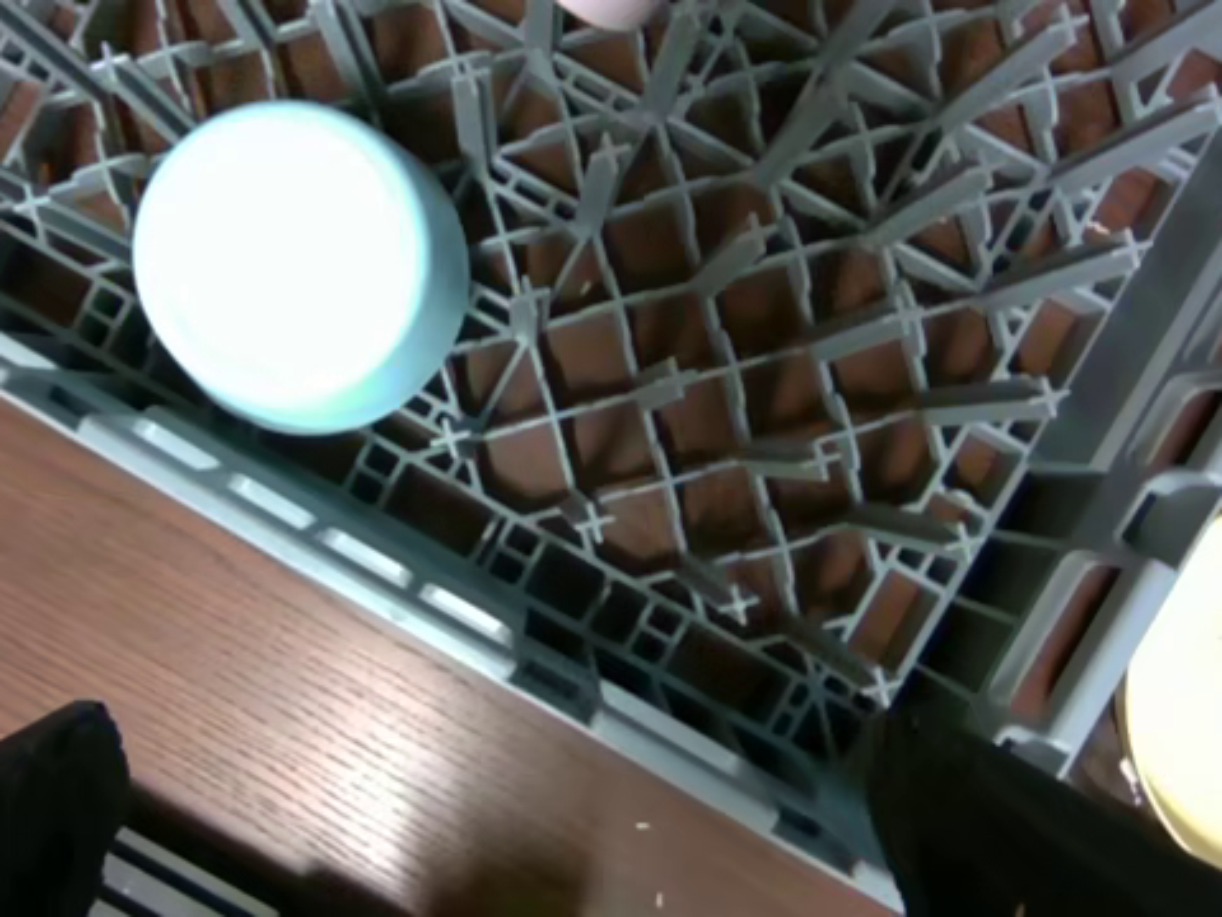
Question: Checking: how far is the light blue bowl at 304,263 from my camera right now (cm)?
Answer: About 26.5 cm from the camera.

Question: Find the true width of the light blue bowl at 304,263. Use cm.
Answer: It's about 11.3 cm across.

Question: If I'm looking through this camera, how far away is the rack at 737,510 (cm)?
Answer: About 34.9 cm from the camera.

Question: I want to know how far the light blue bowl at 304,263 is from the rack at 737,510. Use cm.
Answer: I'd say 20.2 cm.

